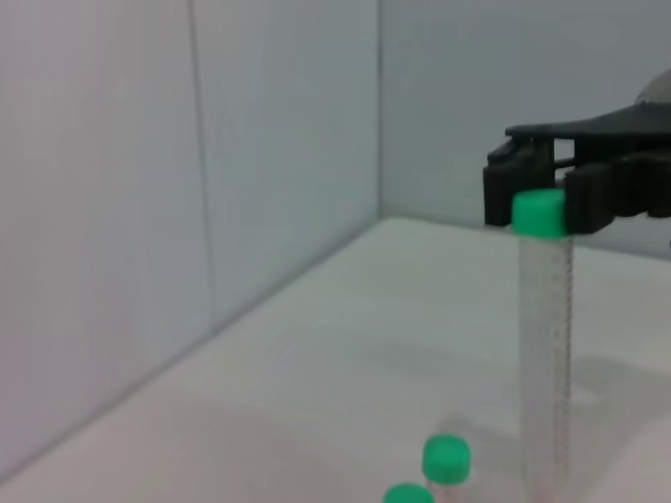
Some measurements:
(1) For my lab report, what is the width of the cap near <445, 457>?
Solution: 0.8 inches
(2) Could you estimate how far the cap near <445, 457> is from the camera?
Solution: 12.7 inches
